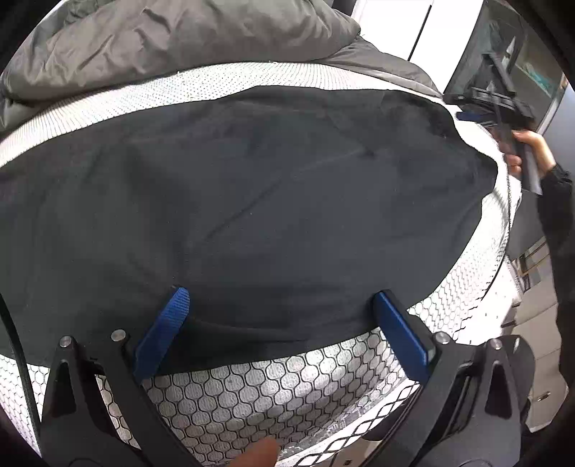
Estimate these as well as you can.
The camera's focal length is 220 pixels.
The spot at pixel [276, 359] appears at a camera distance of 12 cm.
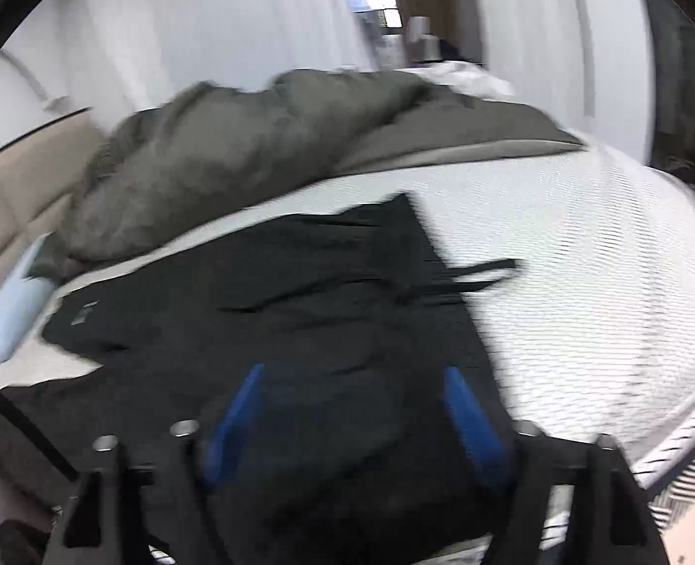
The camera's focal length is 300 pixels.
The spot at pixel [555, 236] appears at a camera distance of 30 cm.
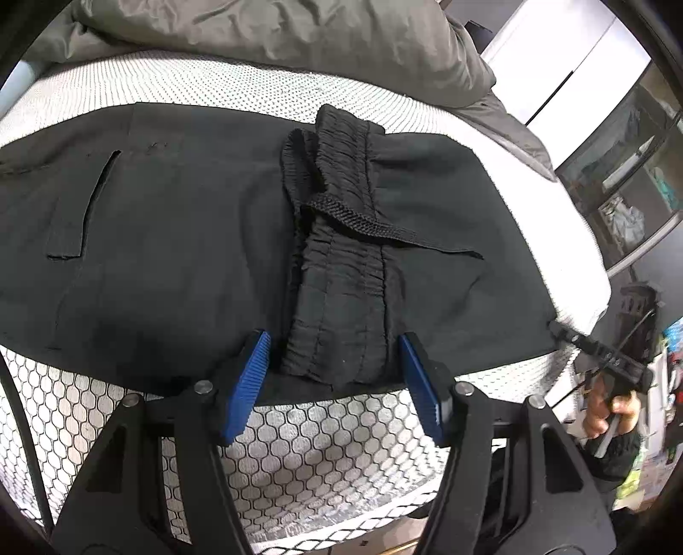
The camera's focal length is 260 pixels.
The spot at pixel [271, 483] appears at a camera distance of 12 cm.
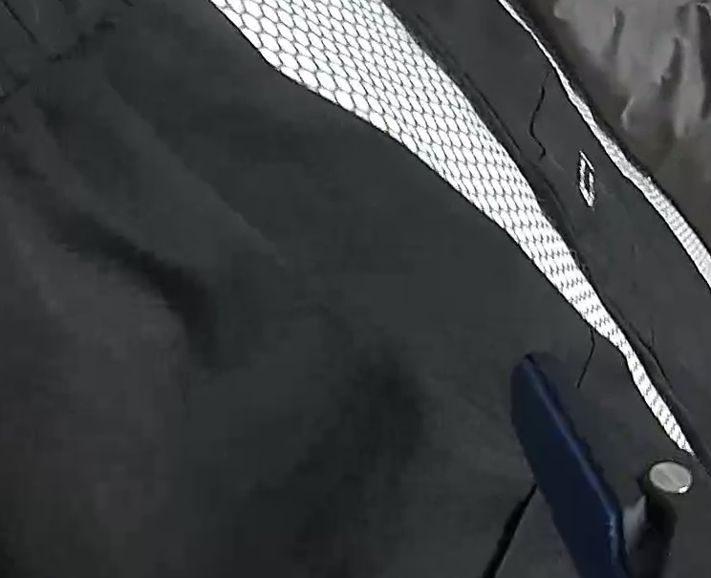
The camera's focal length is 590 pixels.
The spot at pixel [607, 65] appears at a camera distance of 55 cm.
